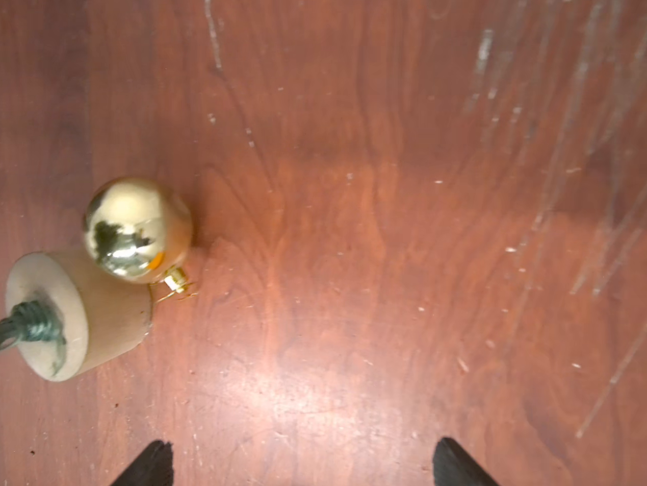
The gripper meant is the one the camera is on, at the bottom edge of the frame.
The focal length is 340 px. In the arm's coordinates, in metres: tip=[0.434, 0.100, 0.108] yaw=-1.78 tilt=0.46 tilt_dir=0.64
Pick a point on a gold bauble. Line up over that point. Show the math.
Gold bauble: at (138, 231)
Spot straight below the gripper: (369, 338)
Error right in the picture ≈ -0.110 m
Error up in the picture ≈ 0.052 m
Picture right, in the arm's axes = (cos(yaw), sin(yaw)) = (cos(-1.78), sin(-1.78)) = (-0.208, -0.978)
Picture up, in the arm's axes = (-sin(yaw), cos(yaw)) = (0.978, -0.208)
Move = error right × picture right + error up × picture up = -0.110 × (-0.208, -0.978) + 0.052 × (0.978, -0.208) = (0.074, 0.097) m
Goal = tip + move = (0.434, 0.100) + (0.074, 0.097) = (0.508, 0.197) m
Length of the move = √(0.074² + 0.097²) = 0.122 m
Lined up to begin with (within 0.02 m)? 0.122 ≥ 0.02, so no
